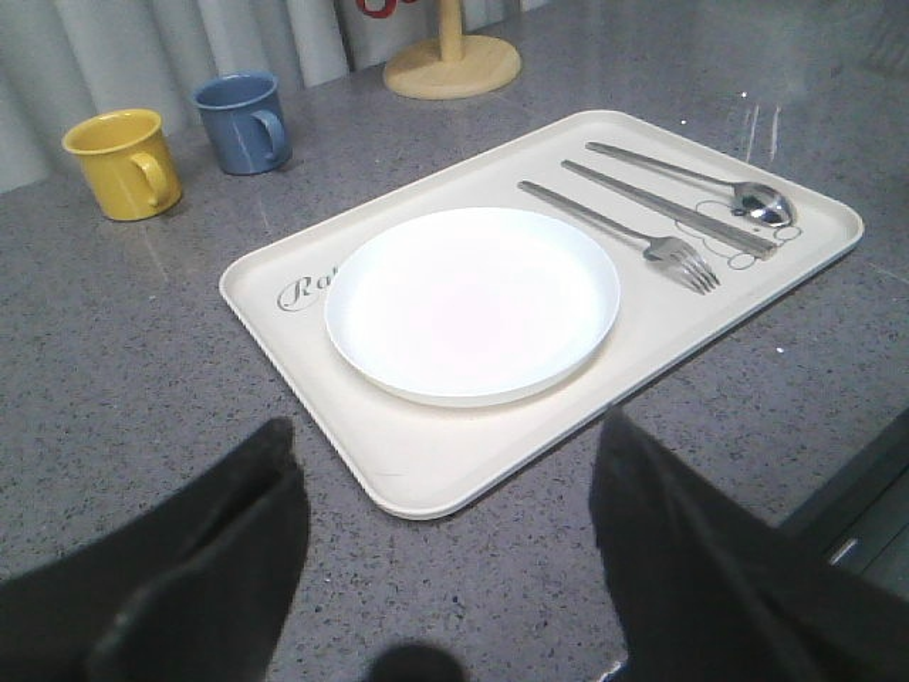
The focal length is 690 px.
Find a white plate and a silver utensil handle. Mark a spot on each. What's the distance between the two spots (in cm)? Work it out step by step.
White plate: pixel (465, 306), depth ≈ 45.0 cm
Silver utensil handle: pixel (715, 228), depth ≈ 49.0 cm
Offset in the image plane ≈ 18.4 cm
Depth offset = 49.0 − 45.0 = 4.0 cm
Distance = √(offset in the image plane² + depth offset²) = √(18.4² + 4.0²) = 18.8 cm
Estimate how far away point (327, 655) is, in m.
0.293
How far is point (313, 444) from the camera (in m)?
0.381
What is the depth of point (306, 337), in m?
0.447
